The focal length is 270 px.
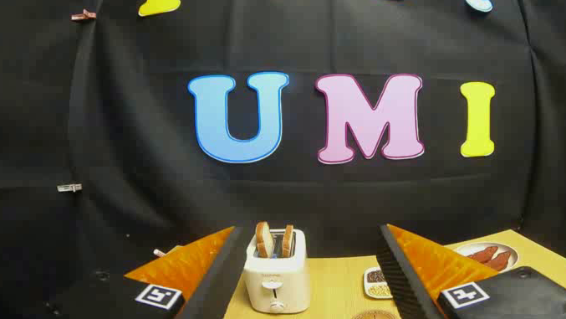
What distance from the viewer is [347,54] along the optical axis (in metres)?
0.751

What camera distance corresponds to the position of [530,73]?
2.419 feet

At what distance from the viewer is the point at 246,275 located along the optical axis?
469 mm

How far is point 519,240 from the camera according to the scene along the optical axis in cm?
57.8

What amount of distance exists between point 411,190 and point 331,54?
0.548m

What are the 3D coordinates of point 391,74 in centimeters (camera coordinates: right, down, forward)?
(33.3, -29.5, 75.3)

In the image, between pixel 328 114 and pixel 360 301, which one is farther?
pixel 328 114

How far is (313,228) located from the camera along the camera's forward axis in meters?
0.822

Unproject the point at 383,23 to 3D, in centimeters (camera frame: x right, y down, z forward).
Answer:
(31.9, -50.0, 73.5)

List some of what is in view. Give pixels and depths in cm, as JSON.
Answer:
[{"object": "small tray", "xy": [375, 287], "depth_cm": 53.2}]

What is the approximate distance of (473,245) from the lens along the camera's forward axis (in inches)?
24.38

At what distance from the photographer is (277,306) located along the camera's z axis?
0.458 metres

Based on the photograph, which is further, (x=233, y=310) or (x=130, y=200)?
(x=130, y=200)

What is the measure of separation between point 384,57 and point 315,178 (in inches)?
18.84

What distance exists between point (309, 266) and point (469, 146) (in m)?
0.678

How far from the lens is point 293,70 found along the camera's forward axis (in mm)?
764

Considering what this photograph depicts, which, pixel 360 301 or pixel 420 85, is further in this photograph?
pixel 420 85

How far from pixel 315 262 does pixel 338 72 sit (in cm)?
62.7
